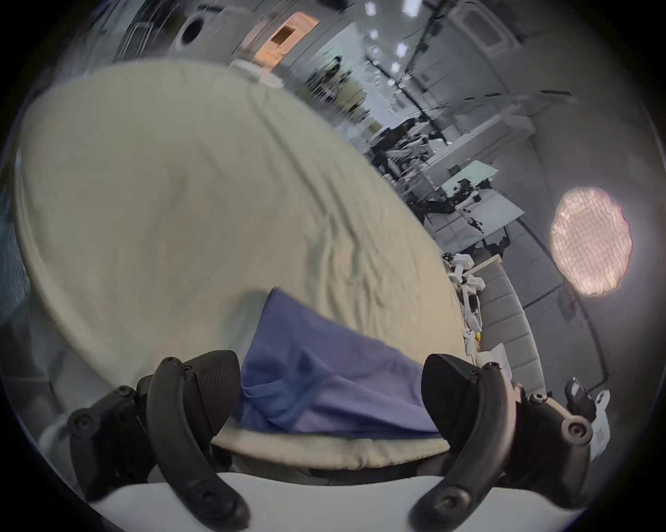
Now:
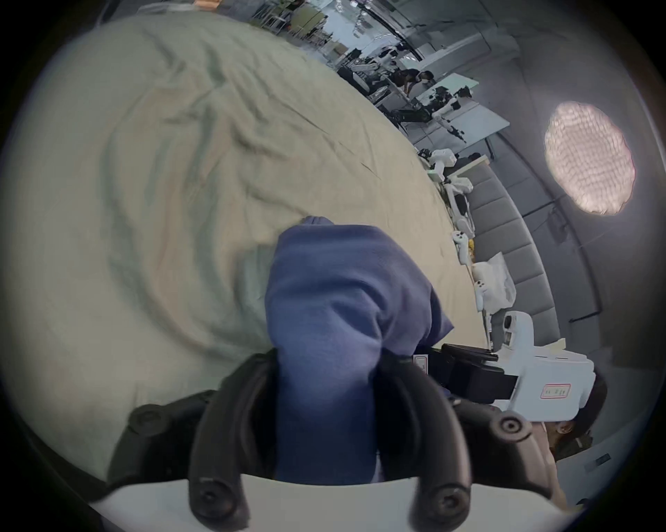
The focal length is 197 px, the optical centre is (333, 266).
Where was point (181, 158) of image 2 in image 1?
[366, 314]
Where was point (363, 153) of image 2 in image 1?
[417, 285]
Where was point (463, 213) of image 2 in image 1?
[474, 310]
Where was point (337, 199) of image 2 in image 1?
[410, 329]
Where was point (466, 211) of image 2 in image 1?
[476, 308]
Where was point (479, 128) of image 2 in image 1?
[496, 219]
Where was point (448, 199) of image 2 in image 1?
[463, 299]
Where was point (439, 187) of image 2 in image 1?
[457, 288]
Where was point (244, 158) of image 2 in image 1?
[383, 311]
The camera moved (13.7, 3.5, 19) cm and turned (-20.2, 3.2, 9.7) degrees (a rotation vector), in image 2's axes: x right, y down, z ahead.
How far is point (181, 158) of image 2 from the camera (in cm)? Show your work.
In image 1: (366, 314)
Lens distortion: too large to triangulate
Estimated depth ~ 9.3 cm
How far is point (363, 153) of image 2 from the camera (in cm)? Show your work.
In image 1: (417, 285)
Lens distortion: too large to triangulate
Estimated depth ~ 30.0 cm
